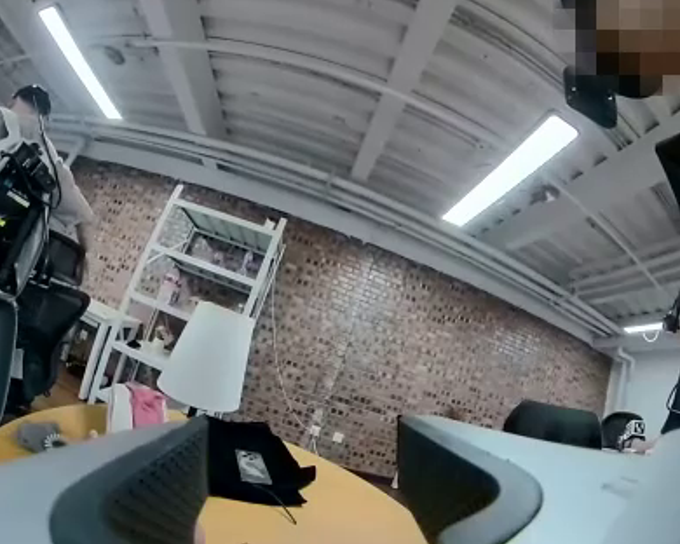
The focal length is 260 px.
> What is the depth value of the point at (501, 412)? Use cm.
Approximately 272.5 centimeters
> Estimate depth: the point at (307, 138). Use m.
Approximately 2.391 meters
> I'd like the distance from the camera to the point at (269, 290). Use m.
Approximately 2.447 meters
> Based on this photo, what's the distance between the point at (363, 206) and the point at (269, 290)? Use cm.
Approximately 119.8 centimeters
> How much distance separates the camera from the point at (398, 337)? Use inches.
Approximately 103.3 inches
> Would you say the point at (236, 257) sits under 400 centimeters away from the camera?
Yes
